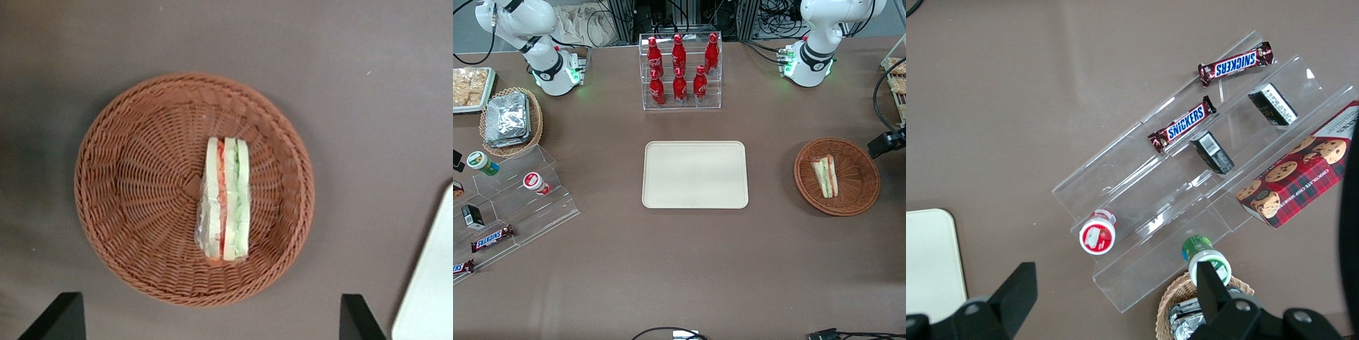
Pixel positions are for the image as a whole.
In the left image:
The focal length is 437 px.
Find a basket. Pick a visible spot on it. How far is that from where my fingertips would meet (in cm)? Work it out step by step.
Where the fingertips would meet: pixel (215, 300), depth ~ 16.3 cm
Basket: pixel (133, 187), depth ~ 57.3 cm
Ahead = object depth - fingertip depth = 57.3 - 16.3 = 41.0 cm
Right of the fingertips ~ -13.9 cm
Down from the fingertips ~ -1.7 cm
Distance = sqrt(ahead**2 + right**2 + down**2) = sqrt(41.0**2 + (-13.9)**2 + (-1.7)**2) = 43.3 cm
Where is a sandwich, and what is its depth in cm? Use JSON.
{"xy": [224, 198], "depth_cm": 48.8}
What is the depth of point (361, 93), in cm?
54.2
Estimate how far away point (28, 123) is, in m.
0.579
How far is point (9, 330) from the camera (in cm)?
65.0
